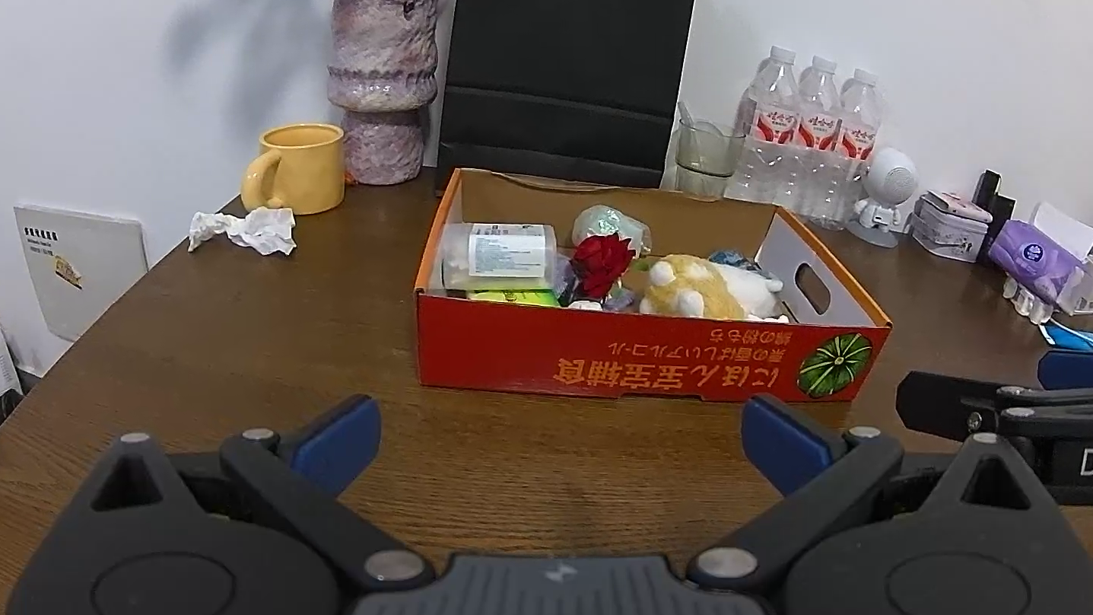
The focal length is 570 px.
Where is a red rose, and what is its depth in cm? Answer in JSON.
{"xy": [602, 261], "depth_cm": 45.1}
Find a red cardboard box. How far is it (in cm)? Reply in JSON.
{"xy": [641, 358], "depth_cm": 35.4}
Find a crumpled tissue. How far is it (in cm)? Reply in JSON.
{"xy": [245, 231], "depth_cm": 47.9}
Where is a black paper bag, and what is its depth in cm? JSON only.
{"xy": [573, 46], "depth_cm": 58.1}
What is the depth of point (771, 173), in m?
0.702
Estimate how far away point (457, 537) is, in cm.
26.1
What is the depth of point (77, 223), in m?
0.790
